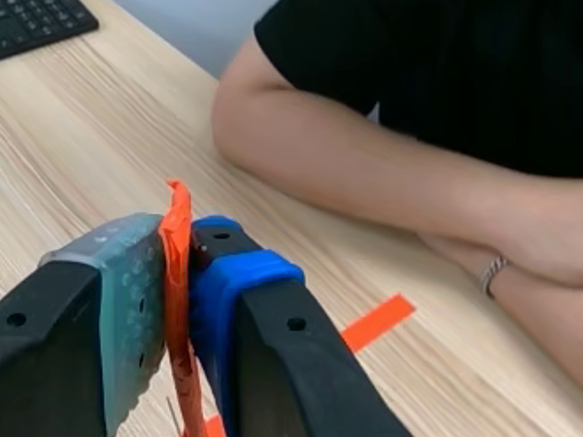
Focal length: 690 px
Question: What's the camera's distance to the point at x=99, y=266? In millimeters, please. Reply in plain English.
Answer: From the viewpoint of this photo, the point at x=99, y=266 is 99 mm away.

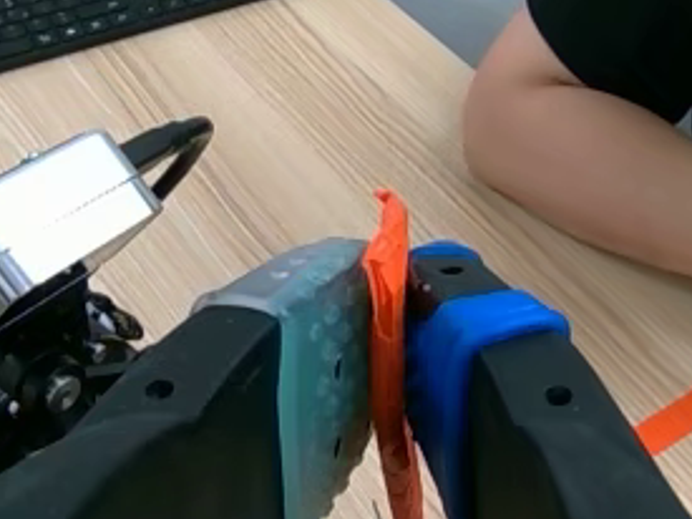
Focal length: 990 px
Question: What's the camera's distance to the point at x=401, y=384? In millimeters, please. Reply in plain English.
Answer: From the viewpoint of this photo, the point at x=401, y=384 is 126 mm away.

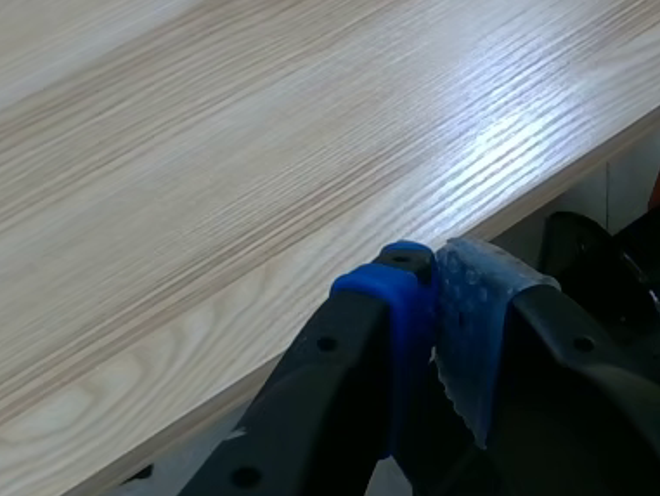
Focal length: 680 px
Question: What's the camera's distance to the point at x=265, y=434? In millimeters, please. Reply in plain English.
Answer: From the viewpoint of this photo, the point at x=265, y=434 is 74 mm away.

